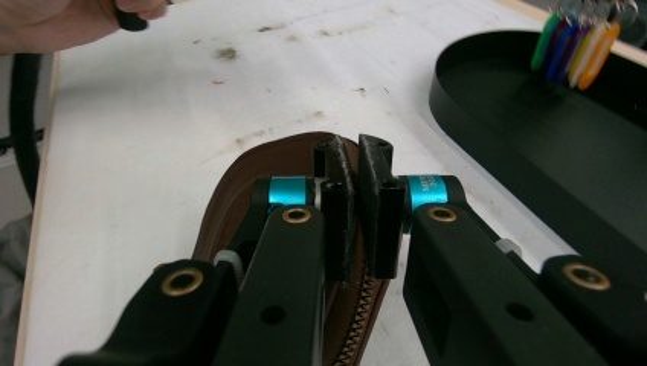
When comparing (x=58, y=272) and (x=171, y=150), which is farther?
(x=171, y=150)

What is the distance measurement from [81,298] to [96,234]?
0.139ft

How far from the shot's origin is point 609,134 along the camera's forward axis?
246 millimetres

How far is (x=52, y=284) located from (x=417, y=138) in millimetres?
251

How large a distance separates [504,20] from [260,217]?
16.54 inches

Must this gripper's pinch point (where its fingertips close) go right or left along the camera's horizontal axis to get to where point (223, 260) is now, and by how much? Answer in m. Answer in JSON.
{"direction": "left", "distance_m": 0.028}

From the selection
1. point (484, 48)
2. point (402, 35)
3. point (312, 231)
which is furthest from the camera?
point (402, 35)

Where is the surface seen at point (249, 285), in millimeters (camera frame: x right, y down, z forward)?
(-12, 17, 54)

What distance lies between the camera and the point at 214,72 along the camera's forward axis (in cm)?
32.8

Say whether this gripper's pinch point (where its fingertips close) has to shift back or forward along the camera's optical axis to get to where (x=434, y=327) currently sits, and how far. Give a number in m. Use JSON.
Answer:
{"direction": "back", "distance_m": 0.042}

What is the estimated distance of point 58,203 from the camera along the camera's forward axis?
8.81 inches

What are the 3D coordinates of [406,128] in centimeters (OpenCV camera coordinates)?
(6.6, -4.2, 26.1)

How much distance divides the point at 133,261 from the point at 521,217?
233mm

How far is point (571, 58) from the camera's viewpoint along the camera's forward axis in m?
0.250

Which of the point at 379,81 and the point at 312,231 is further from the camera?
the point at 379,81

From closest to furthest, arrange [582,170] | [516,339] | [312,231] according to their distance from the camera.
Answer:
[516,339] → [312,231] → [582,170]

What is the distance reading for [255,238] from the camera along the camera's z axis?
0.252 feet

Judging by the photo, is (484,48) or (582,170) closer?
(582,170)

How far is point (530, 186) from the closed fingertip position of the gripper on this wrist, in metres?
0.144

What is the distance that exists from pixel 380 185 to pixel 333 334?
4.8 cm

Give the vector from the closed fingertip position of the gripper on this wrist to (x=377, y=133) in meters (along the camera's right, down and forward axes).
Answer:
(0.034, -0.045, 0.146)

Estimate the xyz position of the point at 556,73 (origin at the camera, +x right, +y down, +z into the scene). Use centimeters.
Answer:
(18.7, -8.7, 26.4)

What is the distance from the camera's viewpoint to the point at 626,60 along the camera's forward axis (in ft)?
0.844

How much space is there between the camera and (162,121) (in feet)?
0.917

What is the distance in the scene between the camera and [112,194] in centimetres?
22.7

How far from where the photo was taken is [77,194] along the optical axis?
229 mm

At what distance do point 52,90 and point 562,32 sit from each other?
44.6 centimetres
